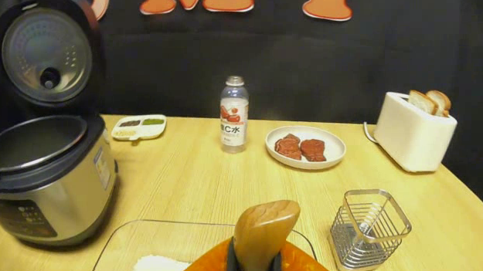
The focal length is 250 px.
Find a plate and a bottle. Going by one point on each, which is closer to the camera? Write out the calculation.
Plate: at (301, 131), depth ≈ 68.5 cm
Bottle: at (233, 94), depth ≈ 55.2 cm
Comparison: 55.2 < 68.5
Closer: bottle
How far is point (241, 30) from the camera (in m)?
0.704
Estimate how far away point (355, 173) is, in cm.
51.0
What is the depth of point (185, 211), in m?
0.386
